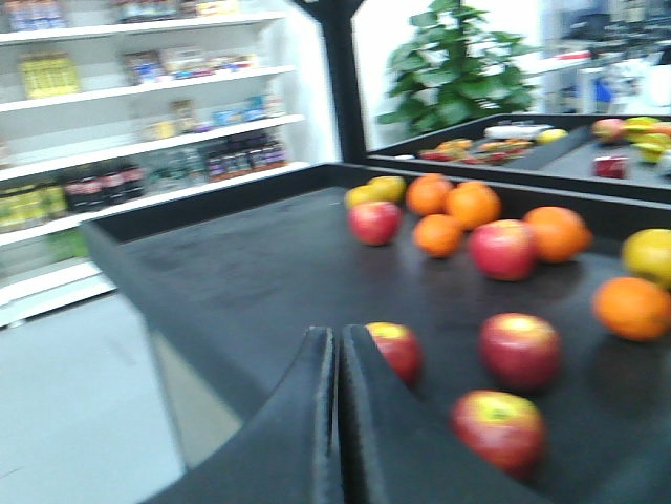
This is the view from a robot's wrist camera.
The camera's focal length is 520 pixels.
Could you estimate how far point (473, 206) is from the camera?
=> 1.01 m
Can you estimate how far point (131, 405) is from point (468, 84)?
=> 2.13 m
What is the distance between the camera and point (468, 84)?
=> 2.67 m
How far off is point (71, 103) from point (295, 234)?
=> 2.19 m
I'm wondering how far point (473, 206) is from point (68, 76).
=> 2.31 m
Is point (615, 160) located more distant from the camera compared to point (71, 103)?
=> no
How far is point (295, 234) from where the picture was taken?
=> 1.15 m
Distance from camera to point (131, 405): does it exceed 2.3 m?
=> no
